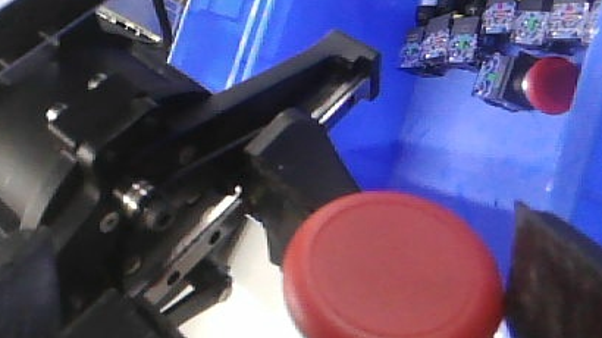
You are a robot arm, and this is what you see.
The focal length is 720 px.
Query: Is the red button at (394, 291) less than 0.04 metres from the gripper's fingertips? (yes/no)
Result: yes
